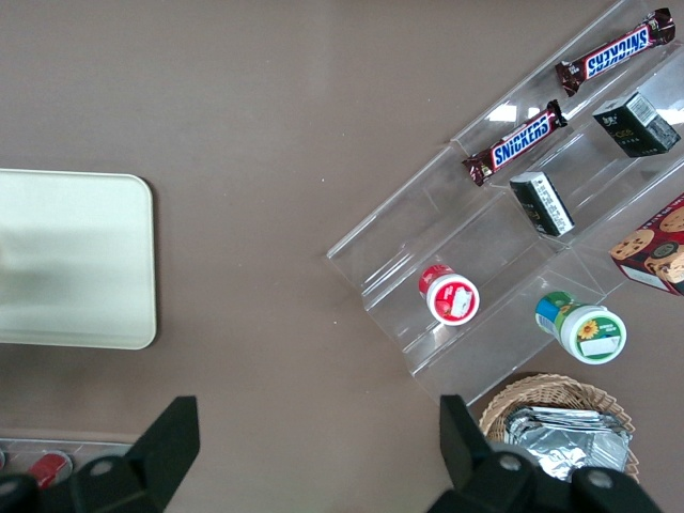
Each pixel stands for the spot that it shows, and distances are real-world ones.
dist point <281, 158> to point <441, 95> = 23.3 cm
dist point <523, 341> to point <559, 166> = 24.0 cm
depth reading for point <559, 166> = 57.4 cm
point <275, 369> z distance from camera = 64.1 cm
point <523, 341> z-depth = 54.3 cm
